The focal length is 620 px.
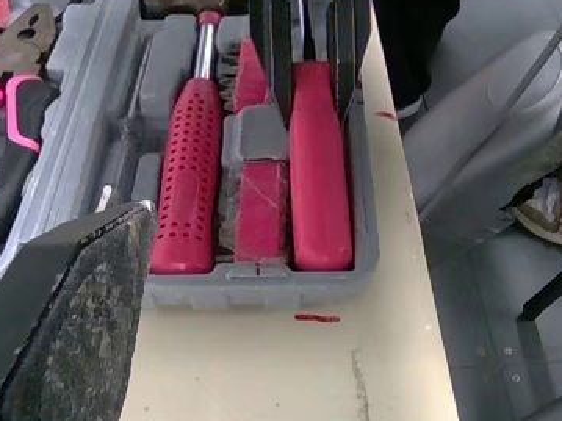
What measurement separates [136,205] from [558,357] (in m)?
0.94

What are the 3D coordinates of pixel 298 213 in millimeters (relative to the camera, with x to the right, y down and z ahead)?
(6, 1, 224)

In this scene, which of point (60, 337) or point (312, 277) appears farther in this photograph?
point (312, 277)

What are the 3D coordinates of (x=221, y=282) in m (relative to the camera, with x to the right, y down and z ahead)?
(-0.019, 0.024, 0.208)

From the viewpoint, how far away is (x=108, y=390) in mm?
82

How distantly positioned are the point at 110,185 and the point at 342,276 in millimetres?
97

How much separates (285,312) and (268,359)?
1.8cm

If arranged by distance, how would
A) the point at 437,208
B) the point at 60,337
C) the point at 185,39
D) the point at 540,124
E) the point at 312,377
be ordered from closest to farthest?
the point at 60,337 < the point at 312,377 < the point at 185,39 < the point at 540,124 < the point at 437,208

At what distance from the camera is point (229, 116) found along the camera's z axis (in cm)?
26.4

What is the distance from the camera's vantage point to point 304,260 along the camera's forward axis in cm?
21.5

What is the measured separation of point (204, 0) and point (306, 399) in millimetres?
200

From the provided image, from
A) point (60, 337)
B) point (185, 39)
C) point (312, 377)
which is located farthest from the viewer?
point (185, 39)

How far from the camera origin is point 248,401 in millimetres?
202

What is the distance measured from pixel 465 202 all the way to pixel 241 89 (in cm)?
23.4

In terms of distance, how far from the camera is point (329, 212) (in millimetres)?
224

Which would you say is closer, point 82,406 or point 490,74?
point 82,406

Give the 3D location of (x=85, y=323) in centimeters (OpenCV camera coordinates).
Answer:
(-2.3, 1.3, 7.4)

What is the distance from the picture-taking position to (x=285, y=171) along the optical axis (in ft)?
0.79

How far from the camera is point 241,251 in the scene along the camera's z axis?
0.22m

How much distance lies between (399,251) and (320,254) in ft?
0.13

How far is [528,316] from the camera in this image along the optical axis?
0.92 metres

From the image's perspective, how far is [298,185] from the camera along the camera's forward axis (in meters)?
0.23
